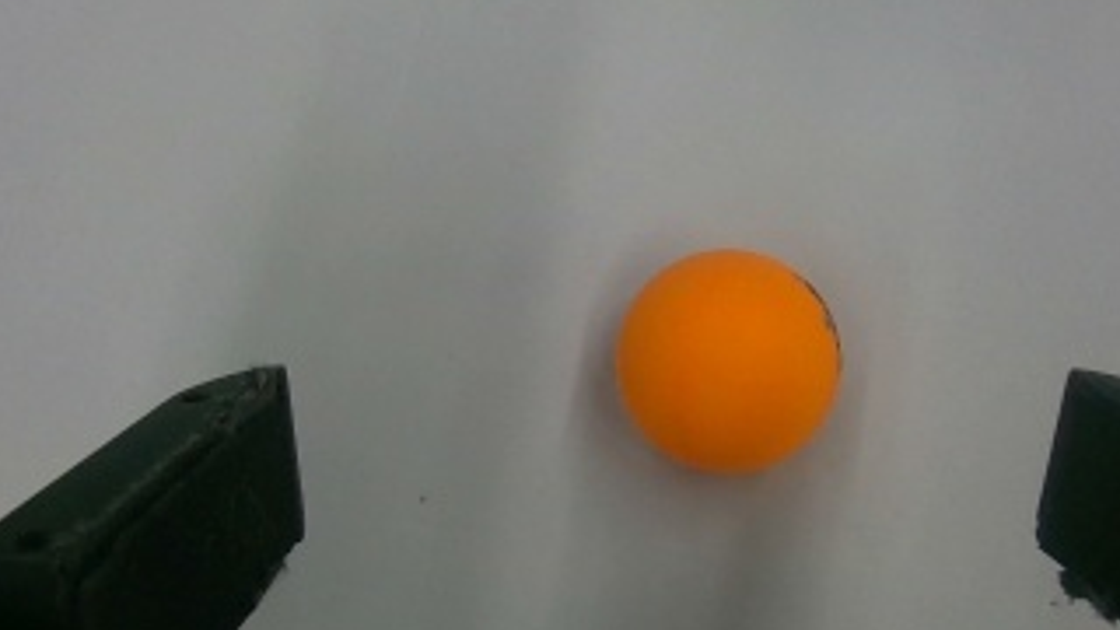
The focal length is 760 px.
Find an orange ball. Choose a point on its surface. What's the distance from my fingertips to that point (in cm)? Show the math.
Where the fingertips would meet: at (666, 393), depth ≈ 11.4 cm
Orange ball: at (729, 341), depth ≈ 12.6 cm
Forward = object depth - fingertip depth = 12.6 - 11.4 = 1.2 cm
Right of the fingertips ≈ 1.2 cm
Down from the fingertips ≈ -0.8 cm
Distance = sqrt(forward^2 + right^2 + down^2) = sqrt(1.2^2 + 1.2^2 + (-0.8)^2) = 1.9 cm
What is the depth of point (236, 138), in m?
0.19
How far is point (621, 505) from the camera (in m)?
0.16
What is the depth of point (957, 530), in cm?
15.2
